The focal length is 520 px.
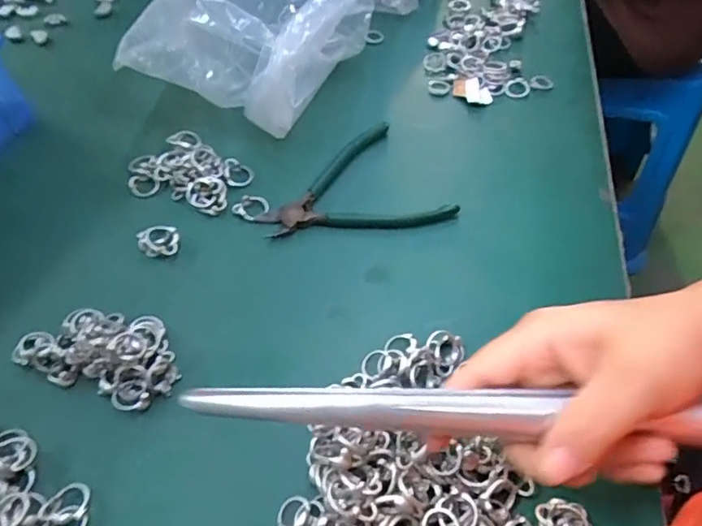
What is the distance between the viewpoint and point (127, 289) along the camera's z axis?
0.384 meters

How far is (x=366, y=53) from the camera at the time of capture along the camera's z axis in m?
0.545

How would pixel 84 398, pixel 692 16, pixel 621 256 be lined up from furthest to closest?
pixel 692 16
pixel 621 256
pixel 84 398

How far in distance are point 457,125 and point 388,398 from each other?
32.3 cm

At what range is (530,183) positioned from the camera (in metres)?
0.431

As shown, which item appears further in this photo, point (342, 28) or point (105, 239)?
point (342, 28)

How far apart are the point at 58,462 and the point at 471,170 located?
1.182 ft

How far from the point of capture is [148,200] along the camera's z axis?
435 millimetres

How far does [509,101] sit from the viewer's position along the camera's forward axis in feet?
1.605

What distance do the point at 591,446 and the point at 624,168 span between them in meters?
1.298

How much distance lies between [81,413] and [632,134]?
1229 millimetres

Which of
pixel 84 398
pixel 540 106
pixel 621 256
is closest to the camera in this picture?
pixel 84 398

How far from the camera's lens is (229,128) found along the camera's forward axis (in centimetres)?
49.1

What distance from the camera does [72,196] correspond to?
0.431 m

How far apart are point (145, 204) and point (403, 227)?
21.3 cm

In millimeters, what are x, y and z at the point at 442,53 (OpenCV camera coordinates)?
(93, -212, 531)

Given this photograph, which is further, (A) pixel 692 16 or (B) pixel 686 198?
(B) pixel 686 198

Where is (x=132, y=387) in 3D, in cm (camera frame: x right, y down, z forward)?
(-13.7, 7.8, 33.0)

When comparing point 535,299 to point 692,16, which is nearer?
point 535,299

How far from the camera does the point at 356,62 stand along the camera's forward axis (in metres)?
0.534

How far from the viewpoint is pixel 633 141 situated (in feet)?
3.996

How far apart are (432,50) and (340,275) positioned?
286 millimetres

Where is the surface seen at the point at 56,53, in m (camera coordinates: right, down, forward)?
(-0.322, -0.229, 0.573)
